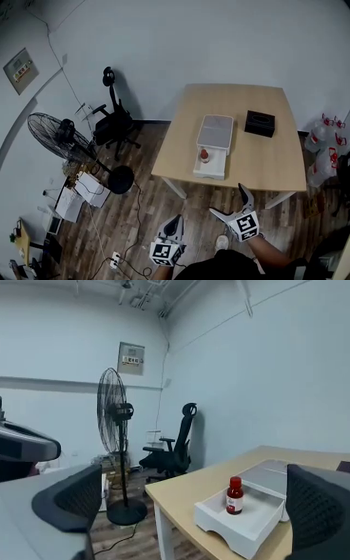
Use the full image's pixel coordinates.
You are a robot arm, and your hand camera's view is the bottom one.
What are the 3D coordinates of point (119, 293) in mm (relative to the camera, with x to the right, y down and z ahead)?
(-1006, -2070, 1797)

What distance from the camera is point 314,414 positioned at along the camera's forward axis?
74.5 centimetres

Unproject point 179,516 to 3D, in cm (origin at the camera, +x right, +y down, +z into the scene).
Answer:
(0.7, 27.7, 38.4)

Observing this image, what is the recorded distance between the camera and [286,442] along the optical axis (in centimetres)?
94.9

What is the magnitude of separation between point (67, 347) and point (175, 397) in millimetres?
1868

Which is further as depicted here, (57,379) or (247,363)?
(57,379)

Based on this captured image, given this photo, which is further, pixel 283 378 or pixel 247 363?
pixel 247 363

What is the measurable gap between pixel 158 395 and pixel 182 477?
80.71 inches

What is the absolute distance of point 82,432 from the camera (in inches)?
80.40

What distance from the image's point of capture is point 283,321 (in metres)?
0.815

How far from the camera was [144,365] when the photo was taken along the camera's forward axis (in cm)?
234.9

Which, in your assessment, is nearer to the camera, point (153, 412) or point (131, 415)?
point (131, 415)

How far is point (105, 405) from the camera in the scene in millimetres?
1260

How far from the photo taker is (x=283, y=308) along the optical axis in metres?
0.781

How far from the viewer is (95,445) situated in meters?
2.150

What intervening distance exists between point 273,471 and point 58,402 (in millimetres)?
2522

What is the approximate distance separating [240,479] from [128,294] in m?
2.860
